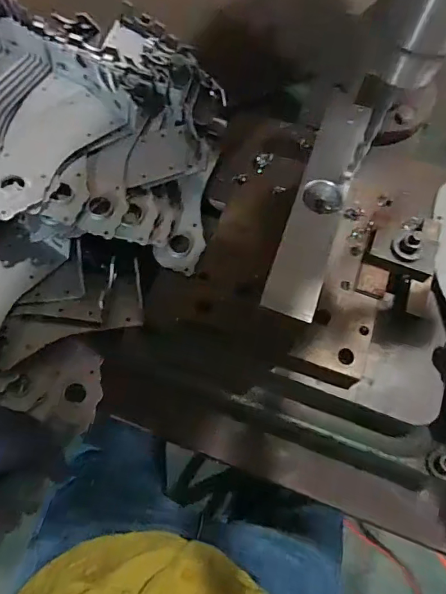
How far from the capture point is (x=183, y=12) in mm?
766

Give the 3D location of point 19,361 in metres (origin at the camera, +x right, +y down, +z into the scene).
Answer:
(-0.198, 0.063, 0.429)

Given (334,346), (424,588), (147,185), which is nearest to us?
(334,346)

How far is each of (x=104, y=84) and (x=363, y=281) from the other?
33.3 centimetres

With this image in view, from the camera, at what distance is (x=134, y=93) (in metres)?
0.47

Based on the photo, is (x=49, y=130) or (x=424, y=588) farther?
(x=424, y=588)

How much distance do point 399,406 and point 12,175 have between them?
0.42 metres

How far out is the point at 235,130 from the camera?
0.53 metres

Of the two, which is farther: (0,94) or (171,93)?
(171,93)

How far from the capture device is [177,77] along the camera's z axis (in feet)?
1.76

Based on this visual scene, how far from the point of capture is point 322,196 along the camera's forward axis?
1.219ft

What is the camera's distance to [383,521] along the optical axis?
458 mm

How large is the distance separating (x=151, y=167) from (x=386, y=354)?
1.001ft

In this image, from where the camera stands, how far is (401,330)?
449 mm

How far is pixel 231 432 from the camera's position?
18.43 inches

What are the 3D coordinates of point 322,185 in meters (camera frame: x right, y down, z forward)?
(0.082, -0.092, 0.370)

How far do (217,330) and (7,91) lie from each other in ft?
1.07

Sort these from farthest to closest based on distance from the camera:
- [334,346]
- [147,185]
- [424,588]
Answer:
[424,588], [147,185], [334,346]

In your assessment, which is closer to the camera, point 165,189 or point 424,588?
point 165,189

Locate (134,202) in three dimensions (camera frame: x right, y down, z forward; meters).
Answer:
(-0.091, -0.097, 0.451)

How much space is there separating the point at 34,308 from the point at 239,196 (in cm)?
23.9

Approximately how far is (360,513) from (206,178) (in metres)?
0.39

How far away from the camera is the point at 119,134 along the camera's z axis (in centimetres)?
46.2
